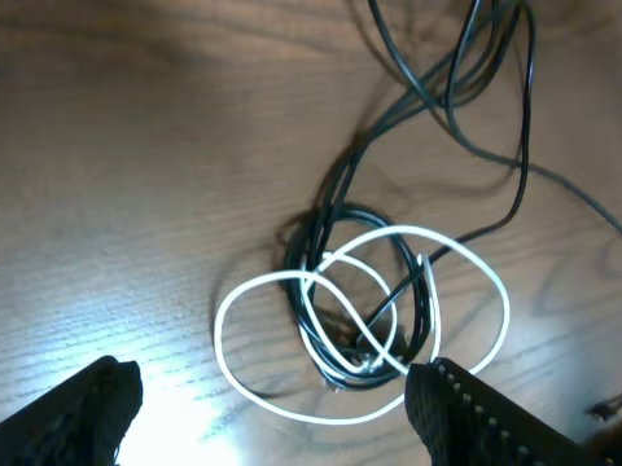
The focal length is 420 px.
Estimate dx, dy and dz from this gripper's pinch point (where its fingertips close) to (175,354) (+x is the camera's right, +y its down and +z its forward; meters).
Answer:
(-0.063, 0.030, 0.121)

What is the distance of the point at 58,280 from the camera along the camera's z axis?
0.19 m

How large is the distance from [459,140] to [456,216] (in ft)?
0.18

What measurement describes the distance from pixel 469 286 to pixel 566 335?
139mm

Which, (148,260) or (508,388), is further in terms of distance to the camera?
(508,388)

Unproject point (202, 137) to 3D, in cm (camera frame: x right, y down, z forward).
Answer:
(-5.7, -5.0, 21.7)

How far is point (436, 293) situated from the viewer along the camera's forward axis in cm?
30.8

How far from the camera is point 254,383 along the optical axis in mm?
241

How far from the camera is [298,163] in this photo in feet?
0.81

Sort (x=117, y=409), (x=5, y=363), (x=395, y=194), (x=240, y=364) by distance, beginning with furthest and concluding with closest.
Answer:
(x=395, y=194), (x=240, y=364), (x=5, y=363), (x=117, y=409)

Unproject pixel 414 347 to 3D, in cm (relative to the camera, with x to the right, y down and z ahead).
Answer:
(6.7, 7.6, 28.5)

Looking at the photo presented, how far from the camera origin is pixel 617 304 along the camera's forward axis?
43.4 centimetres

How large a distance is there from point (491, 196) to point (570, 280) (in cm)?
13.0

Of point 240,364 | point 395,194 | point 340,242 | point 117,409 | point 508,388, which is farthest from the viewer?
point 508,388

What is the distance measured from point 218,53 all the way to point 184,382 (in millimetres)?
176

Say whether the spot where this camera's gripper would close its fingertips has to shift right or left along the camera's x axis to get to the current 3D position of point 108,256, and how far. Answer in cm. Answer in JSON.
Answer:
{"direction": "left", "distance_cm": 9.0}

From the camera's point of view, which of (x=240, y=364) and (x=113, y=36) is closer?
(x=113, y=36)

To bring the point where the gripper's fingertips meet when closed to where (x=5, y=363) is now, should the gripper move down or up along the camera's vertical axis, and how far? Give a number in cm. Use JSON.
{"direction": "down", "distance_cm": 2.5}

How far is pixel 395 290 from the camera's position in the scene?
279 millimetres

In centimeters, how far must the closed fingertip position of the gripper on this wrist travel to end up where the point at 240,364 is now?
15.0

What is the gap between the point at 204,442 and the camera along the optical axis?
22.7cm

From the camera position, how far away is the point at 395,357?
279mm

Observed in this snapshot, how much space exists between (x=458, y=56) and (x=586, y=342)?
296mm

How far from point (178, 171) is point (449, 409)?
6.77 inches

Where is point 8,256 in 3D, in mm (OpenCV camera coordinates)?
(-135, 11, 176)

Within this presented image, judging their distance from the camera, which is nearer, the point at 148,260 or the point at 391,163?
the point at 148,260

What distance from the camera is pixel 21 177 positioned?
176mm
